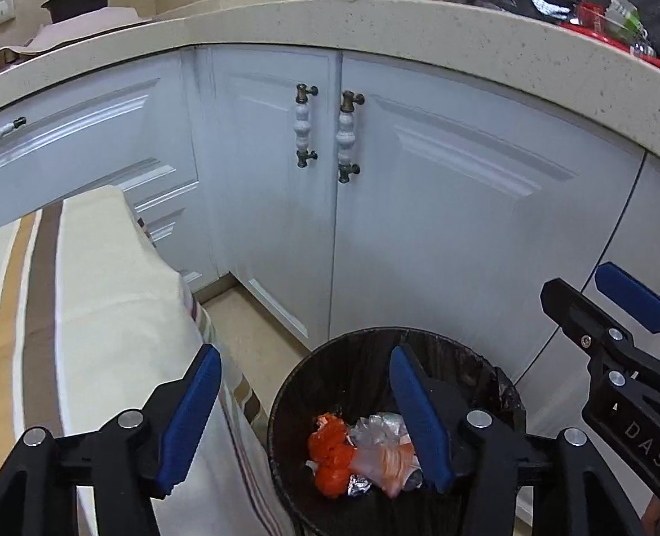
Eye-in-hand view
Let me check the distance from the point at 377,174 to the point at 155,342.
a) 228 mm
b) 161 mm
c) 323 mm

c)

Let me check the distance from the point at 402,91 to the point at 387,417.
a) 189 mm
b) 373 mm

b)

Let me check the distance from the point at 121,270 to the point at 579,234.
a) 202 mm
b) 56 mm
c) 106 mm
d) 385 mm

d)

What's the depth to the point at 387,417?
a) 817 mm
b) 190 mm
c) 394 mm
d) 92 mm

c)

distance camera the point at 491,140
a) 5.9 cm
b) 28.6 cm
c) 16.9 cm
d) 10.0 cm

b)

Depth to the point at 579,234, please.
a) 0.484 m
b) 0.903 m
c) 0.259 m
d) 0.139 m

c)

